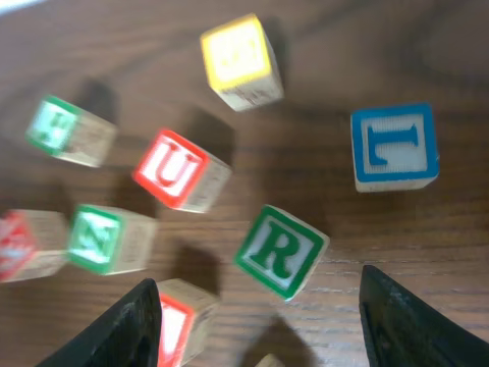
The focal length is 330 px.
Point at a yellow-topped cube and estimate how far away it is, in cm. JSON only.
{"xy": [245, 81], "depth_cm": 15.6}
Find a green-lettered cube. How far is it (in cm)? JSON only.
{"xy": [285, 245], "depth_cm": 13.7}
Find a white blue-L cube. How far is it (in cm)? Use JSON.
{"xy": [393, 133], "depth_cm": 13.1}
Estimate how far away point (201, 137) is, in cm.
19.1
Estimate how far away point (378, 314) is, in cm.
8.4
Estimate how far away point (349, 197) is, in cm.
16.1
